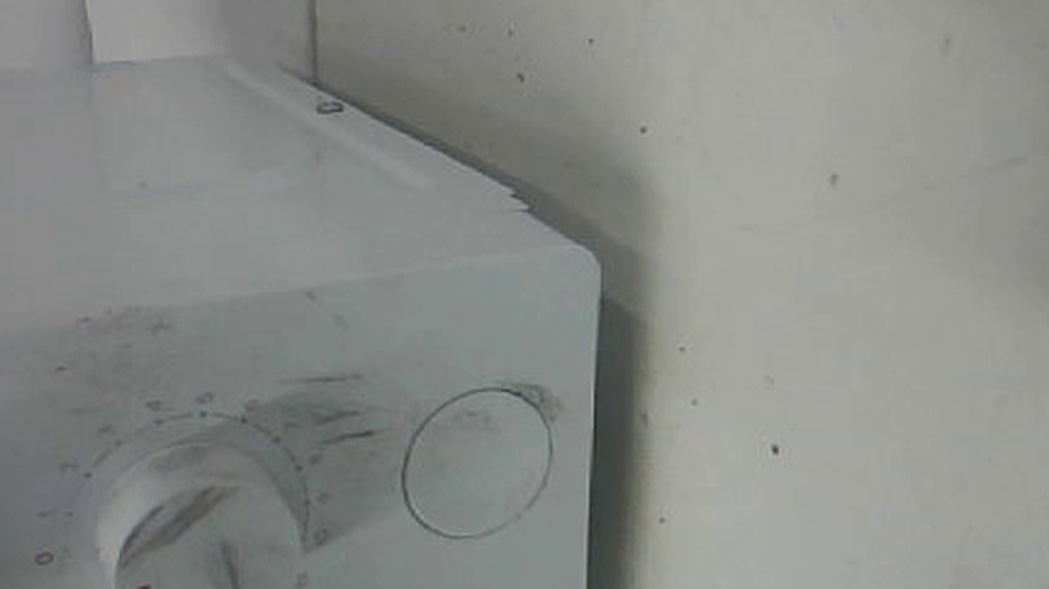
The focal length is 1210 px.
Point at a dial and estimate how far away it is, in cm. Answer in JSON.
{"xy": [195, 529], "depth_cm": 22.6}
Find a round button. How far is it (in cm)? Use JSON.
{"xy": [478, 468], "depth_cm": 26.6}
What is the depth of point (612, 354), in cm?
29.6
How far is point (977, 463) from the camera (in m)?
0.19
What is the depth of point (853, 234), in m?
0.21
